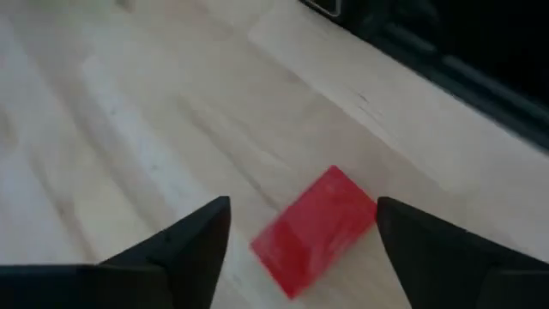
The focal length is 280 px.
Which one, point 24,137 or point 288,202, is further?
point 24,137

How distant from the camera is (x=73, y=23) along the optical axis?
0.819 ft

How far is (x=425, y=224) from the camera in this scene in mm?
79

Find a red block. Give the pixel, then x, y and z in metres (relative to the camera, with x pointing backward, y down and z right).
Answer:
(316, 231), at (-0.137, 0.036, 0.020)

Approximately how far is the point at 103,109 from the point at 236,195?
0.133 meters

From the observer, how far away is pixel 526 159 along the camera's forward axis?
5.31 inches

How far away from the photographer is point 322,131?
165 millimetres

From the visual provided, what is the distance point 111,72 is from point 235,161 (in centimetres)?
13.8

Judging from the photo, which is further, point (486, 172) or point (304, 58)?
point (304, 58)

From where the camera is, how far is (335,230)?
136 mm

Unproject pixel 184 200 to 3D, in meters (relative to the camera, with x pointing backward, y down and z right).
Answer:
(-0.176, 0.027, -0.058)

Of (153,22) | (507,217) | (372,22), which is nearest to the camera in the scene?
(507,217)

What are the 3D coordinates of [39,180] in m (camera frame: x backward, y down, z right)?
(-0.211, 0.017, -0.182)

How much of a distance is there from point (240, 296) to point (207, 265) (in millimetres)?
82

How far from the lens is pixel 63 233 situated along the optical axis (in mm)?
193

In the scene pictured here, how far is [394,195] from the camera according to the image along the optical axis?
0.146 m

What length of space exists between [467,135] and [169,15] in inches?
8.93

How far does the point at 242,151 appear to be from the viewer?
6.87 inches
